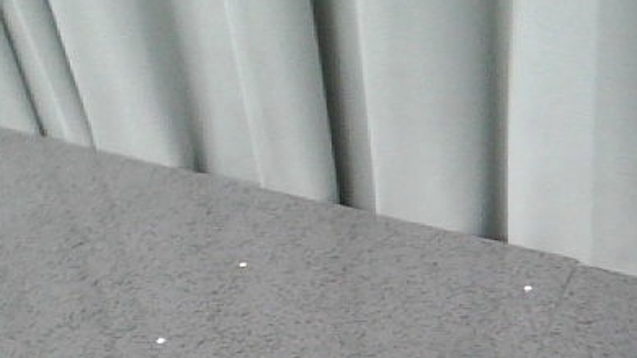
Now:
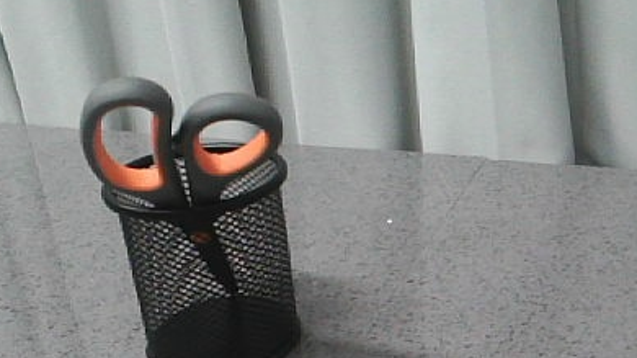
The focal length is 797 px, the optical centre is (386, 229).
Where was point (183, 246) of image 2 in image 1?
out of view
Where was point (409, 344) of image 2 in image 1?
out of view
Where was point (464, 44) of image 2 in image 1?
[565, 149]
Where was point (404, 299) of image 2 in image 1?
out of view
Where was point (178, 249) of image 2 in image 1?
out of view
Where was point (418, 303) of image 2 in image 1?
out of view
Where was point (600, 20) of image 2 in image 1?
out of view
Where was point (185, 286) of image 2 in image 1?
out of view
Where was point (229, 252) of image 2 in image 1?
out of view
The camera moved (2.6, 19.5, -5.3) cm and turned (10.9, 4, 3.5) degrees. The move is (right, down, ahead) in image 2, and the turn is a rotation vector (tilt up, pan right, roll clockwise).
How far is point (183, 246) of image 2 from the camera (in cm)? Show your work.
In image 1: out of view, so can't triangulate
Depth by eye ≈ 36.2 cm
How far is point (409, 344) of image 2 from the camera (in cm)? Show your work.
In image 1: out of view, so can't triangulate
Depth by eye ≈ 42.1 cm
